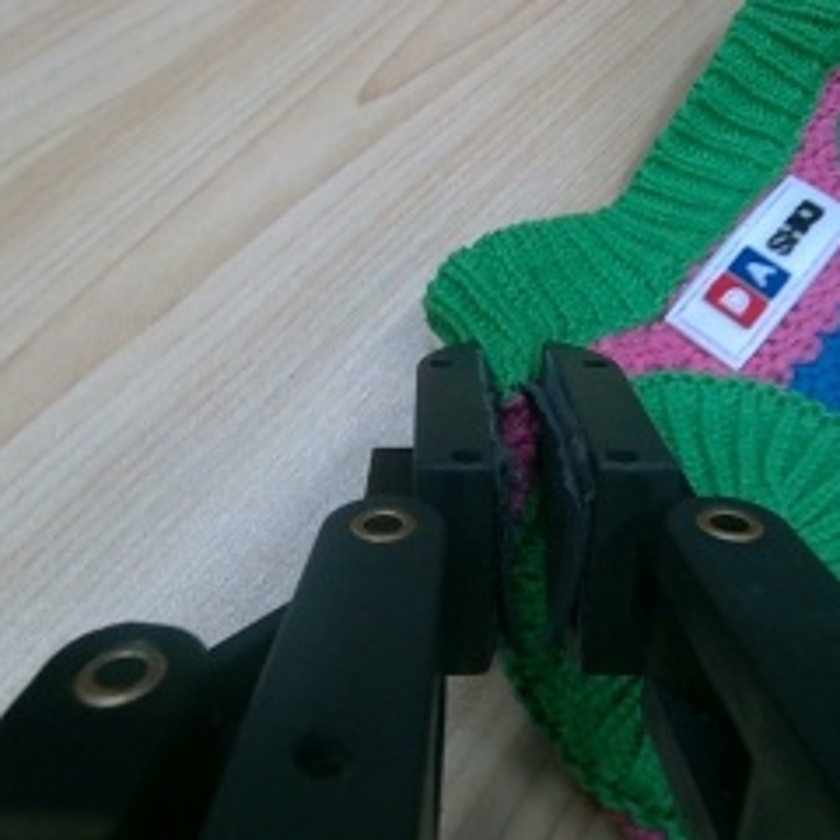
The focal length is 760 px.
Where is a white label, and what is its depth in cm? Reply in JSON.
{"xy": [750, 285], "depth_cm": 11.2}
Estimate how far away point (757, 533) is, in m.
0.07
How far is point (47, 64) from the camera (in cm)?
16.0
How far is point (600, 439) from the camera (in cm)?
8.1
